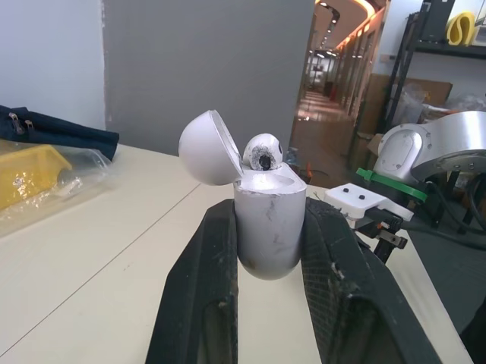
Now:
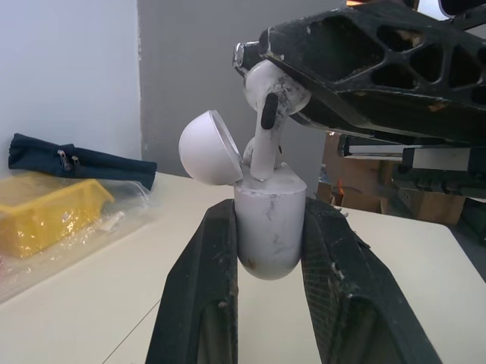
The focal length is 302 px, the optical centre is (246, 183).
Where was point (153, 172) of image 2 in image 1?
[114, 143]
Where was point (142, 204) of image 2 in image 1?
[100, 172]
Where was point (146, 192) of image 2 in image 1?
[106, 162]
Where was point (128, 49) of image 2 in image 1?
[91, 13]
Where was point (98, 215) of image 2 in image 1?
[53, 181]
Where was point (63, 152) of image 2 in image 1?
[15, 115]
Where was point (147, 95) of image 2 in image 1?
[111, 64]
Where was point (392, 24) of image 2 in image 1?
moved
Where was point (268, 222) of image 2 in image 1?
moved
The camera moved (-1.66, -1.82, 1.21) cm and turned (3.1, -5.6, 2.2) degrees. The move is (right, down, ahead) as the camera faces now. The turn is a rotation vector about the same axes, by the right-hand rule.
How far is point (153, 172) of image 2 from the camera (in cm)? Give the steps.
Same point in image 1: (114, 143)
Lens distortion: small
Corrected for the turn = (114, 143) rotated by (-3.1, 5.6, -2.2) degrees = (147, 165)
Shift in y = 165 - 172 = -7 px, too small to triangulate
Estimated depth ≈ 66.4 cm
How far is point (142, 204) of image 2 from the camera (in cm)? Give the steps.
Same point in image 1: (100, 172)
Lens distortion: small
Corrected for the turn = (100, 172) rotated by (-3.1, 5.6, -2.2) degrees = (135, 193)
Shift in y = 193 - 204 = -11 px
Pixels from centre = 193 - 183 = 10 px
Depth = (focal length · move down - pixels from centre · move ahead) / shift = (302 · (-1.82) - 10 · 1.21) / (-11) = (-549.64 - 12.1) / (-11) = -561.74 / (-11) = 51.1 cm
